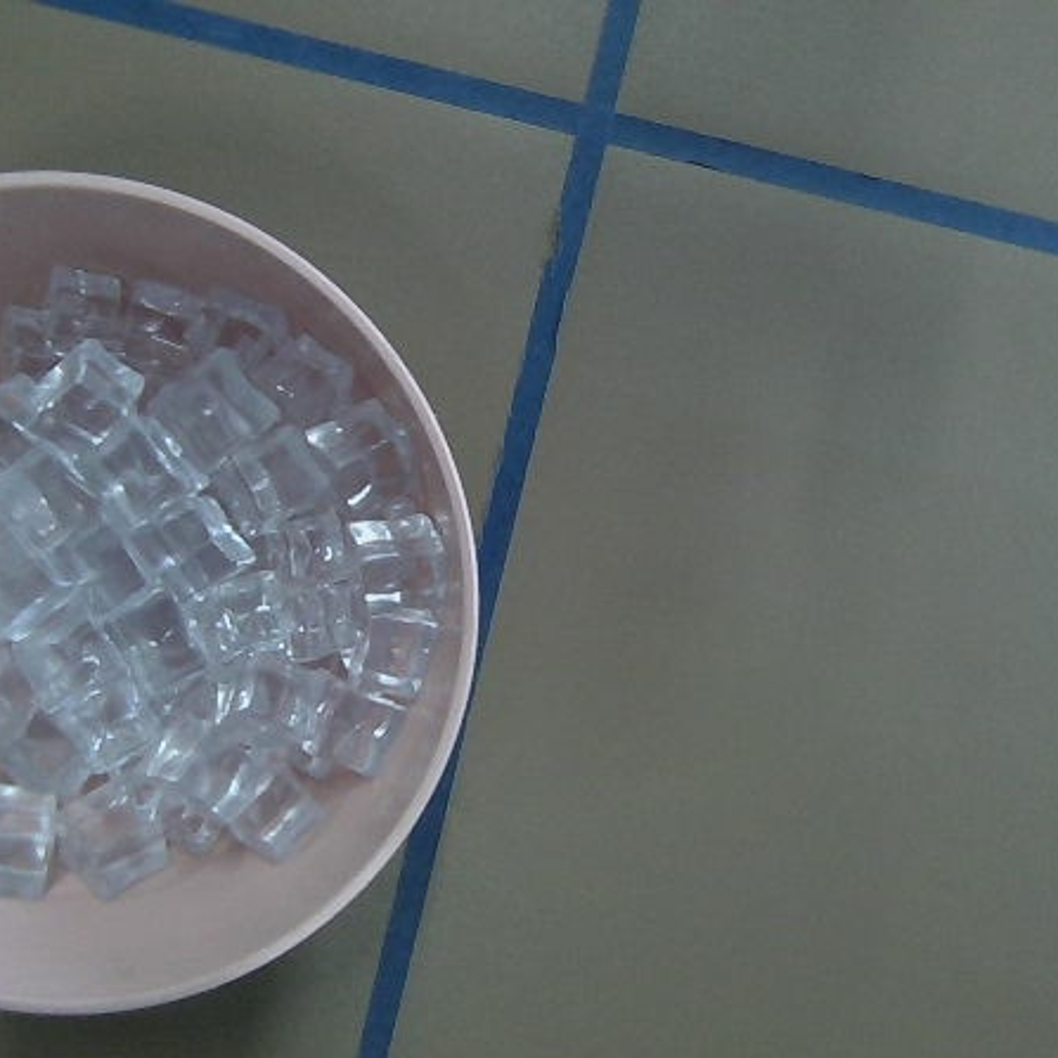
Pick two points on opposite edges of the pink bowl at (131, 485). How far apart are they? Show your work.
Actual size ≈ 19.9 cm
Opposite edges: (131, 183), (131, 1007)
Size in pixels = 1007 - 183 = 824 px
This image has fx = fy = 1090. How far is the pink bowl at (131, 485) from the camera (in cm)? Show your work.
Distance = focal length * actual size / size in pixels = 1090 * 19.9 / 824 = 26.3 cm
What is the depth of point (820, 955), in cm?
37.0
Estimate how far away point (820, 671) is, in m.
0.364
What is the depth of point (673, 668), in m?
0.363
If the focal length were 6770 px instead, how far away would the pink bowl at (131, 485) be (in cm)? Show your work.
Distance = focal length * actual size / size in pixels = 6770 * 19.9 / 824 = 163.5 cm
